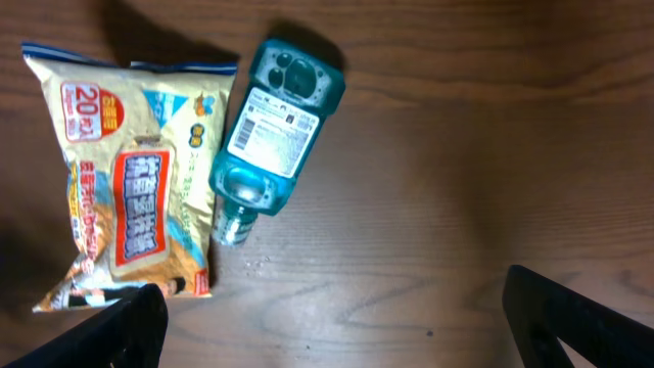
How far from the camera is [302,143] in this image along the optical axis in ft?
0.896

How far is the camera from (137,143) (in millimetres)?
230

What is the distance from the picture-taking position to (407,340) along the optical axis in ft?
1.225

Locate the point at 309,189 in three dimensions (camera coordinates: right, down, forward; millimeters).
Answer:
(-14, 7, 317)

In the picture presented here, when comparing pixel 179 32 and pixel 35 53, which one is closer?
pixel 35 53

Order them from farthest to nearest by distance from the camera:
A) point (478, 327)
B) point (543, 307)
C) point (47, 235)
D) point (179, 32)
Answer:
point (478, 327) → point (47, 235) → point (179, 32) → point (543, 307)

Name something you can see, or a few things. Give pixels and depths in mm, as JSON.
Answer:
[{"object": "snack bag", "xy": [129, 175], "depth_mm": 232}, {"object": "blue bottle", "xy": [268, 129], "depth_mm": 265}]

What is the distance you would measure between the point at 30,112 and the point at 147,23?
131 millimetres

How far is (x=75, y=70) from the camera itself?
0.212 meters

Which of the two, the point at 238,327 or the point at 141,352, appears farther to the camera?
the point at 238,327

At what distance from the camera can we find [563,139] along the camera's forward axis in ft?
1.031

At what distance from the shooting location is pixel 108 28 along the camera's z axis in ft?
0.883

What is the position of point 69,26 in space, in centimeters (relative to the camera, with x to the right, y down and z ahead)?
(-20.7, -12.7, 26.7)

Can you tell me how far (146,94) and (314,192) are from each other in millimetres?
161

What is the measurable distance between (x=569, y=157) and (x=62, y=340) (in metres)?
0.391

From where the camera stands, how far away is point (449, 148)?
31.2 centimetres

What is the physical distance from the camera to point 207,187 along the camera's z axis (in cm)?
28.8

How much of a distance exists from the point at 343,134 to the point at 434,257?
0.526 ft
